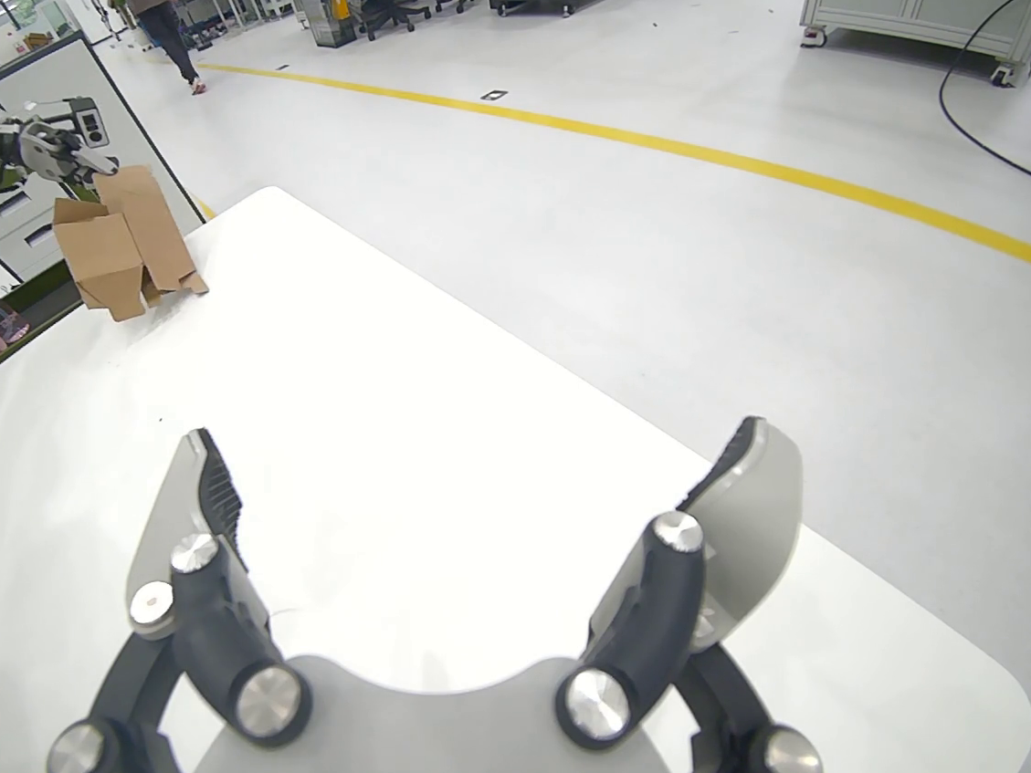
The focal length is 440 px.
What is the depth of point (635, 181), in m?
1.611
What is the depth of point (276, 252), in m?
0.603
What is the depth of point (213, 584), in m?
0.071
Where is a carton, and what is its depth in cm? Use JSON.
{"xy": [117, 243], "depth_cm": 52.9}
